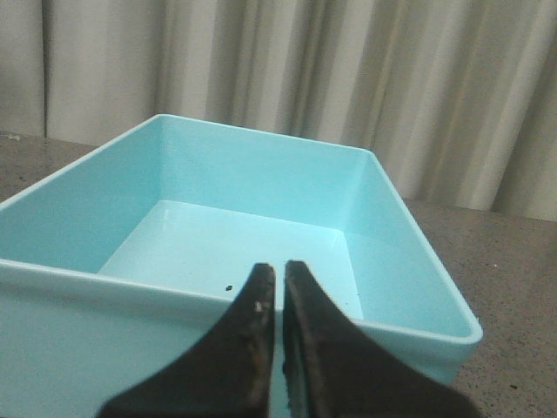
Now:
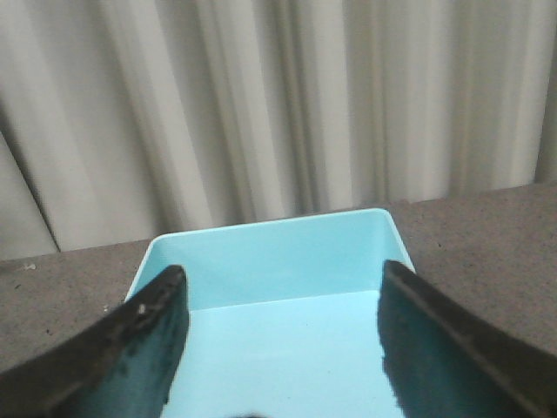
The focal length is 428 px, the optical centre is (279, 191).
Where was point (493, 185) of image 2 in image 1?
[455, 203]
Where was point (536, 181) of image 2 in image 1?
[492, 210]
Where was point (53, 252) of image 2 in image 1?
[40, 135]
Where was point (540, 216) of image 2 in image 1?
[491, 230]
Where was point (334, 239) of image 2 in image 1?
[318, 165]
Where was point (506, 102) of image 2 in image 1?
[484, 126]
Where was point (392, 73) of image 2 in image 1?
[397, 71]
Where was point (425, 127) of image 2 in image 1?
[412, 127]
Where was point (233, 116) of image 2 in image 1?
[252, 62]
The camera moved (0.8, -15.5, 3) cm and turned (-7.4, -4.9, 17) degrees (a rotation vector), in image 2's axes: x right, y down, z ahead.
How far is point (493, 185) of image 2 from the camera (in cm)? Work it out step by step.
In image 1: (455, 203)
Lens distortion: small
Corrected for the turn = (455, 203) rotated by (7.4, 4.9, -17) degrees = (489, 87)
Parallax in y = 87 - 185 = -98 px
Pixels from centre = 87 - 191 = -104 px
Depth = (focal length × move down - pixels from centre × move ahead) / parallax = (428 × (-15.5) - (-104) × 3) / (-98) = (-6634 - (-312)) / (-98) = -6322 / (-98) = 64.5 cm
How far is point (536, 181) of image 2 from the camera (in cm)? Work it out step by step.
In image 1: (492, 210)
Lens distortion: small
Corrected for the turn = (492, 210) rotated by (7.4, 4.9, -17) degrees = (530, 82)
Parallax in y = 82 - 181 = -99 px
Pixels from centre = 82 - 191 = -109 px
Depth = (focal length × move down - pixels from centre × move ahead) / parallax = (428 × (-15.5) - (-109) × 3) / (-99) = (-6634 - (-327)) / (-99) = -6307 / (-99) = 63.7 cm
